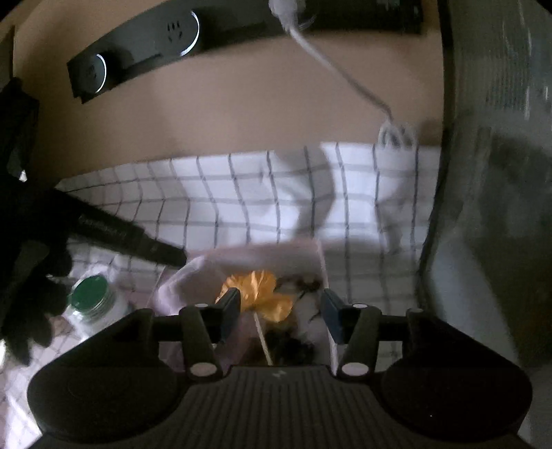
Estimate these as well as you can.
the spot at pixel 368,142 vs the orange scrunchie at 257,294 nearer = the orange scrunchie at 257,294
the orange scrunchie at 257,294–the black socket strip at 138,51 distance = 33.9 centimeters
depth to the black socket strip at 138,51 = 23.5 centimeters
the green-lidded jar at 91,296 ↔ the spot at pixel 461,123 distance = 43.6 centimeters
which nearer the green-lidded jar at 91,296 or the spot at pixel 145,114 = the green-lidded jar at 91,296
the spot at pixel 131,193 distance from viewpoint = 38.3 centimeters
